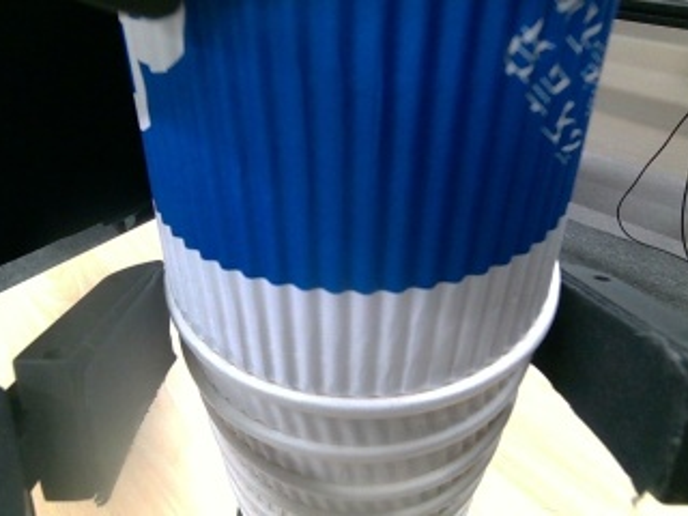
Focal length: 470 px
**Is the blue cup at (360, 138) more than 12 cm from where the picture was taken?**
no

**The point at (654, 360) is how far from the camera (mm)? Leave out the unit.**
71

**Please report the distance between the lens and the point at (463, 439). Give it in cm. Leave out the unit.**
7.7

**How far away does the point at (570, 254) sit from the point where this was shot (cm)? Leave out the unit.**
151.3

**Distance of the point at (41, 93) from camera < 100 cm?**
yes

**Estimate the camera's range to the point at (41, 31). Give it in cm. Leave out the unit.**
61.8

